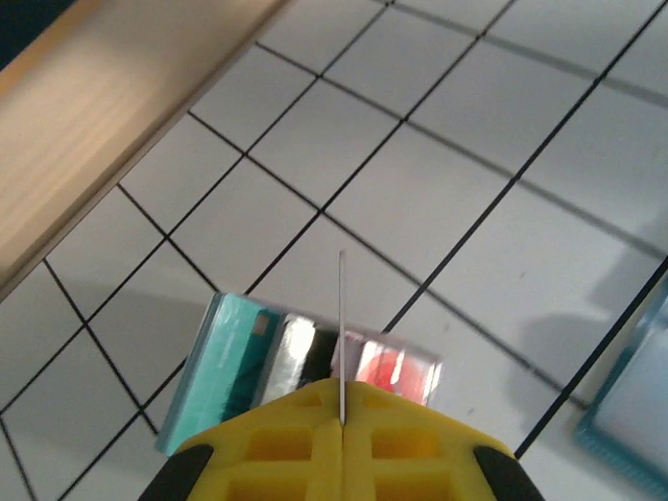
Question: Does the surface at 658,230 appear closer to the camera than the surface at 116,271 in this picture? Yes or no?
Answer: Yes

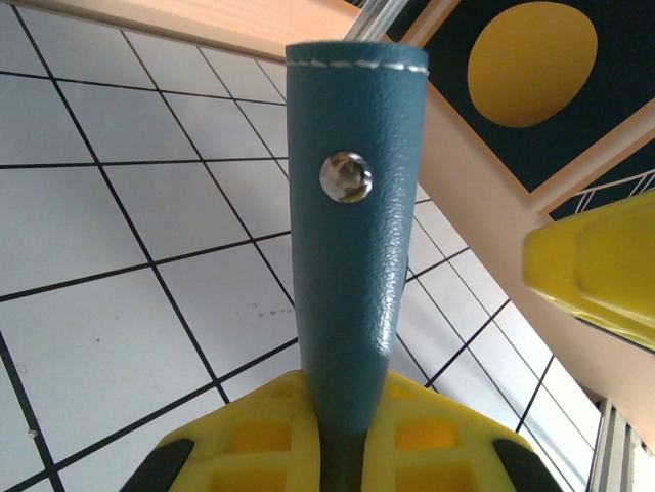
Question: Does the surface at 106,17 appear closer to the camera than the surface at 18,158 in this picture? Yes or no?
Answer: No

